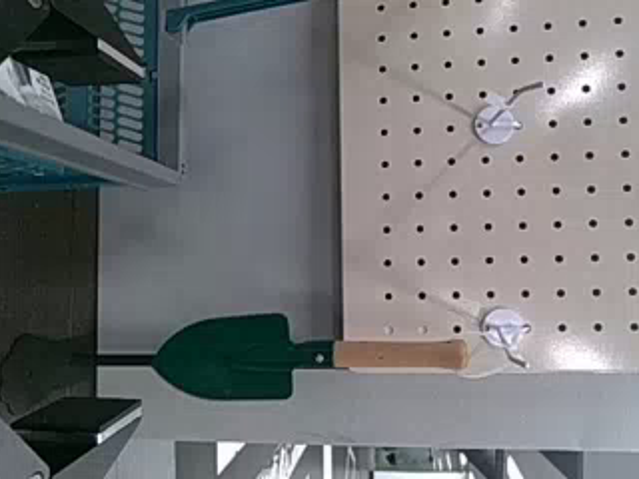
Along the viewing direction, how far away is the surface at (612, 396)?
roughly 36.0 centimetres
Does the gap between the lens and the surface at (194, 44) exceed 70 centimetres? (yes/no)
no
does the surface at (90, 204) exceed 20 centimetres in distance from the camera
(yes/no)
yes
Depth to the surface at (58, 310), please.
roughly 41.1 centimetres
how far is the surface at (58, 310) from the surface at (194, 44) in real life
roughly 29.0 centimetres
